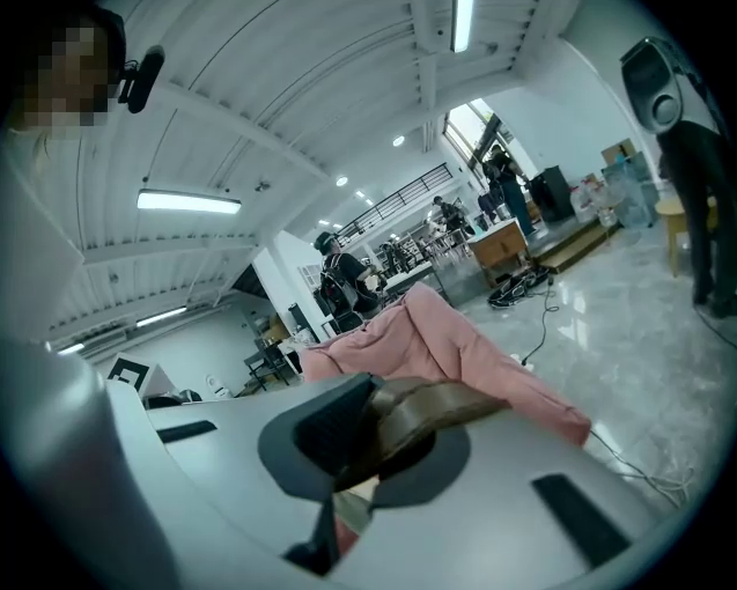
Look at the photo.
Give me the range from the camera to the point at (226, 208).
1536mm
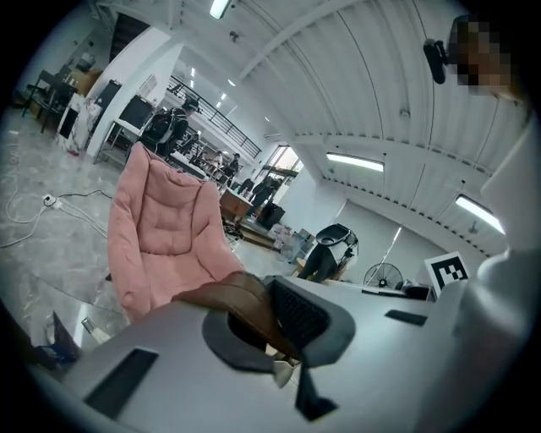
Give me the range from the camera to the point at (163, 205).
594mm
